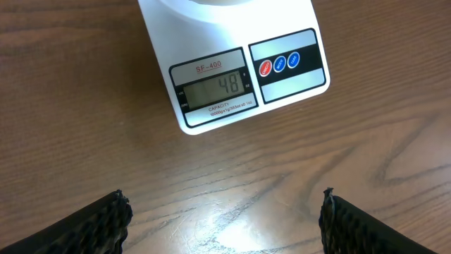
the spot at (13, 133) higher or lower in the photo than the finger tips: Higher.
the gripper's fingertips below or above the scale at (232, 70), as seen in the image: Below.
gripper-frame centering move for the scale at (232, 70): Right 0.2 in and up 1.1 in.
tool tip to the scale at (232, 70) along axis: 5.3 in.
